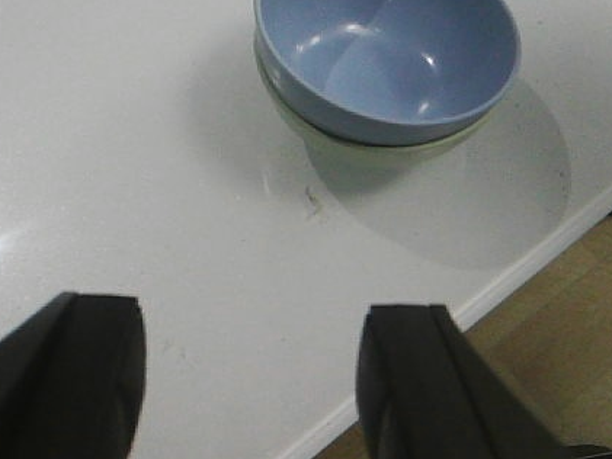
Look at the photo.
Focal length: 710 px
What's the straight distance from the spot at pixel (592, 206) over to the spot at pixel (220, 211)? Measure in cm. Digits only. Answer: 19.8
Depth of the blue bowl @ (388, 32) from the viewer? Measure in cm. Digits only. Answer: 40.7
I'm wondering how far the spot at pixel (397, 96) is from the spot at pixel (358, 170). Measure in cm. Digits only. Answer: 4.6
